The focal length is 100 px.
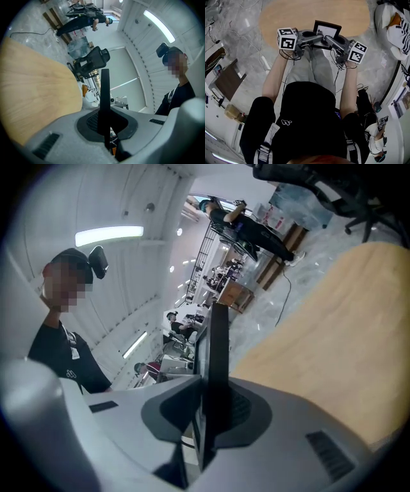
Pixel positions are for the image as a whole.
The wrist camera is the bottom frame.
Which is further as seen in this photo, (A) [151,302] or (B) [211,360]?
(A) [151,302]

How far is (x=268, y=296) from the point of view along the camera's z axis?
59.41 inches

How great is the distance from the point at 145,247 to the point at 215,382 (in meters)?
3.074

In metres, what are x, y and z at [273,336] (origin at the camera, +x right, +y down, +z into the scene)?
(0.334, 0.031, 0.419)

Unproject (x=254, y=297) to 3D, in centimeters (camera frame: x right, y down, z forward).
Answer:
(117.6, -78.7, 216.2)

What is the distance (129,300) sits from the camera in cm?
225.8

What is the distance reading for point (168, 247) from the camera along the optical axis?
2.126 m

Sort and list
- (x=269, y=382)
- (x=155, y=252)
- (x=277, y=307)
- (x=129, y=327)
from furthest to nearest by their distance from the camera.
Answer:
1. (x=129, y=327)
2. (x=155, y=252)
3. (x=277, y=307)
4. (x=269, y=382)

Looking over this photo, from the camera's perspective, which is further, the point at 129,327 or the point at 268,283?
the point at 129,327

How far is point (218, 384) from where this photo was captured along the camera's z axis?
0.085 m

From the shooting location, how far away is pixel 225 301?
2.465 metres

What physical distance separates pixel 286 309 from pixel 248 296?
135.8 cm

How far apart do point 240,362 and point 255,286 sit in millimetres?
2313

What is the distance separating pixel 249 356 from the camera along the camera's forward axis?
1.793 feet

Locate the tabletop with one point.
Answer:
(333, 350)

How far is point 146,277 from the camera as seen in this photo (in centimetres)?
240.6

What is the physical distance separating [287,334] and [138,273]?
314.7 centimetres

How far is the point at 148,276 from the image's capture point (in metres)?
2.449
